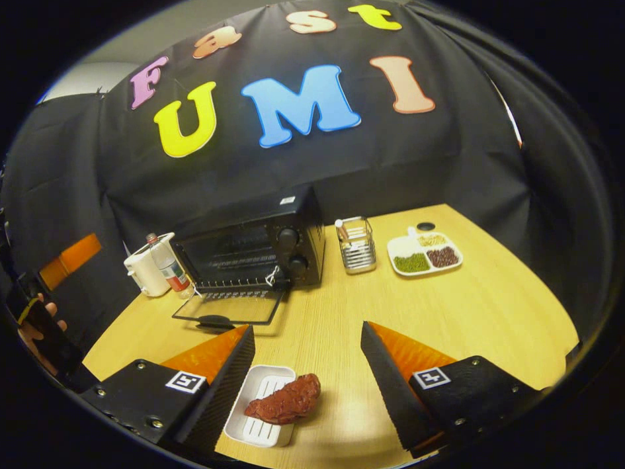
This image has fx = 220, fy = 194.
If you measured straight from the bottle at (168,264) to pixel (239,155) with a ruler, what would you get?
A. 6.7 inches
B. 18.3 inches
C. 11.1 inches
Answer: B.
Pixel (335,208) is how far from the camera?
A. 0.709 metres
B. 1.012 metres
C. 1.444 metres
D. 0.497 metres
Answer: A.
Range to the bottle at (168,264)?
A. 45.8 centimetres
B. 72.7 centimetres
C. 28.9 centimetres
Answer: A.
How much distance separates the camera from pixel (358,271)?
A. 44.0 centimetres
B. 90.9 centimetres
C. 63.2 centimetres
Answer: A.
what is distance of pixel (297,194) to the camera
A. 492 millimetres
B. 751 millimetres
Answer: A.
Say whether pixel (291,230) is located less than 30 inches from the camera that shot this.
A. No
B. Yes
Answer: B.
